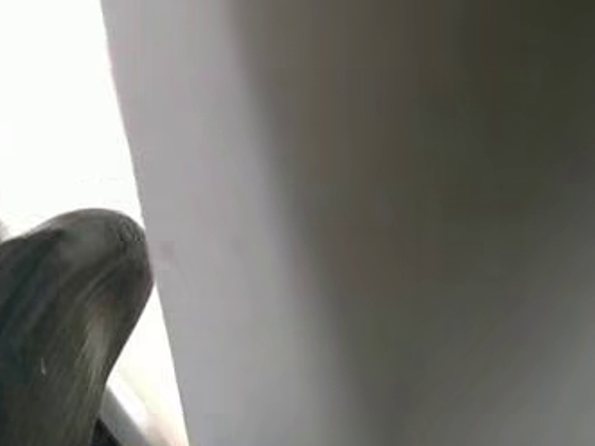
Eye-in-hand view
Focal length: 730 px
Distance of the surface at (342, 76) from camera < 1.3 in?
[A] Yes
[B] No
B
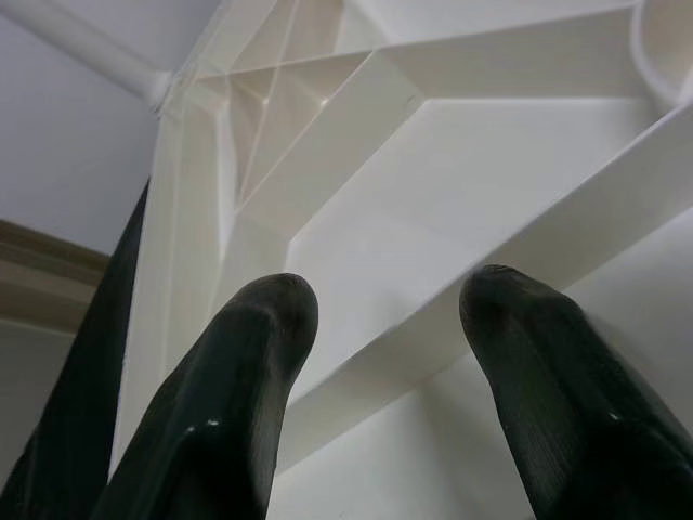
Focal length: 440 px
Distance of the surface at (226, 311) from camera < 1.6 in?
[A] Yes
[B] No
B
